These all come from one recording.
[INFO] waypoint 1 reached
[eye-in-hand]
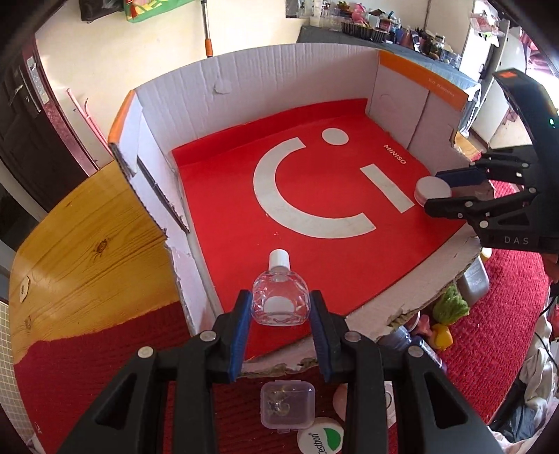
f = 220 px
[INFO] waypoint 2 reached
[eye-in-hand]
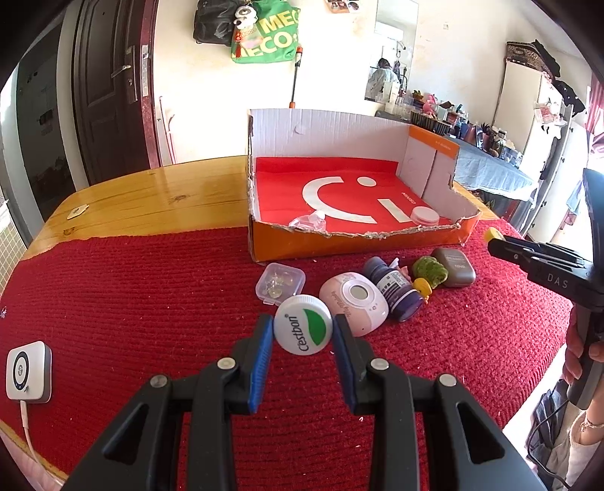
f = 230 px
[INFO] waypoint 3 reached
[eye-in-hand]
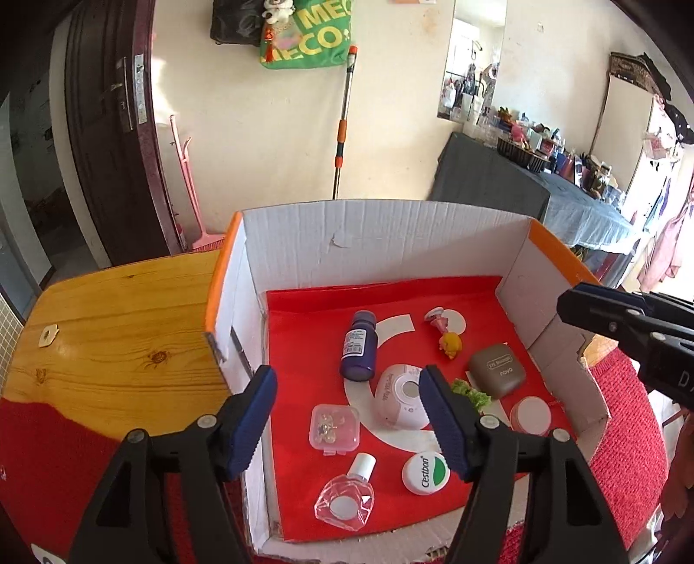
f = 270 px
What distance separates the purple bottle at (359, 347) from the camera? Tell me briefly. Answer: Around 19.9 centimeters.
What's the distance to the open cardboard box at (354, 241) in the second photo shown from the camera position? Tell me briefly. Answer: The depth is 19.5 centimeters.
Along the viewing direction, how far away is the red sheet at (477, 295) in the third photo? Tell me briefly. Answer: 28.1 centimeters or so.
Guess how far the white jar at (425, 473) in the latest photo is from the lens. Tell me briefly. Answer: 14.2 centimeters, roughly.
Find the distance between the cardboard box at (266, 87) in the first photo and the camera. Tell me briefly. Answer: Roughly 17.7 centimeters.
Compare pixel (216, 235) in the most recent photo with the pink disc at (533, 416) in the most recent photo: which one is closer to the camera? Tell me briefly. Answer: The pink disc at (533, 416) in the most recent photo.
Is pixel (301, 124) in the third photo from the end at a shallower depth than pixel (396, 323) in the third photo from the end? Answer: Nope
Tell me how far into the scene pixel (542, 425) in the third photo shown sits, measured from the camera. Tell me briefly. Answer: 16.0 centimeters from the camera.
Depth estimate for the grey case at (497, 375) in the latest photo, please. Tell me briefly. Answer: 19.4 centimeters or so.
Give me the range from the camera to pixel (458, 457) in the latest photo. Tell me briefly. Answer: 6.7 centimeters or so.
